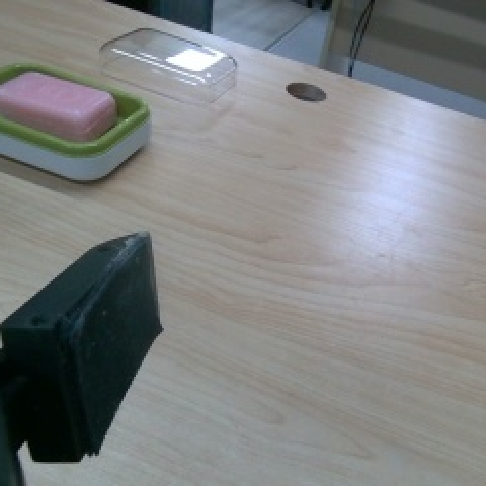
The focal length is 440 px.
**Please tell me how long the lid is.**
0.133 m.

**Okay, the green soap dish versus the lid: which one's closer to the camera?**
The green soap dish.

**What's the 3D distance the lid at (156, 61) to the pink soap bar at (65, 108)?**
0.154 m.

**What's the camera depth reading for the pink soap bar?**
0.323 m.

